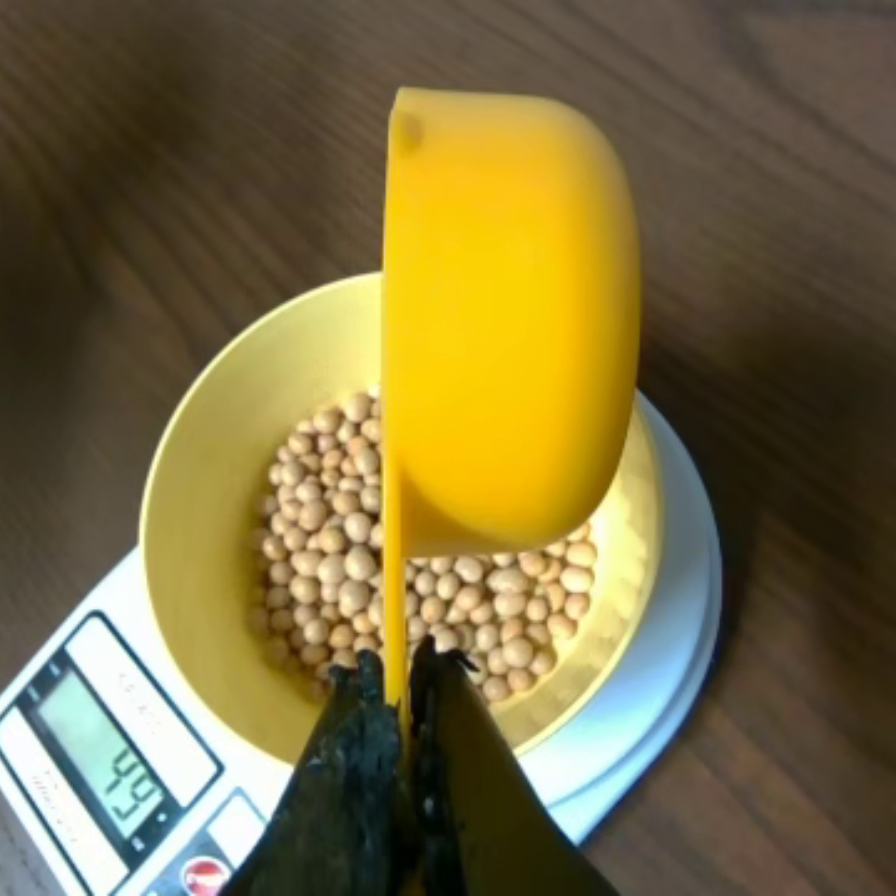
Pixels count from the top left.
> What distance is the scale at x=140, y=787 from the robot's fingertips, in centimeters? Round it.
17 cm
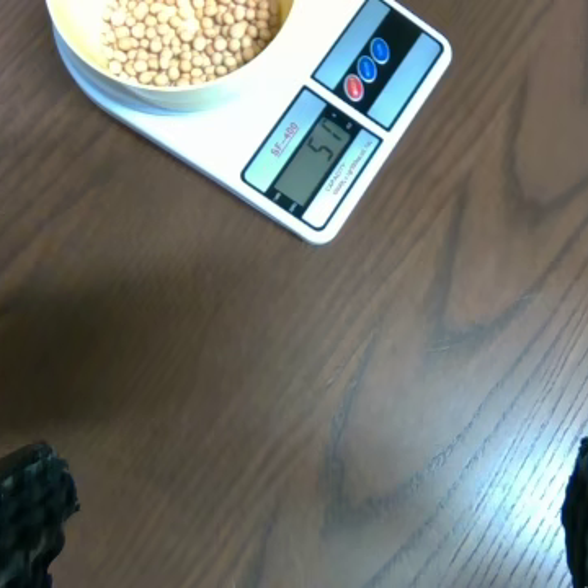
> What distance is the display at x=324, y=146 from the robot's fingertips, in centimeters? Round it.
24 cm
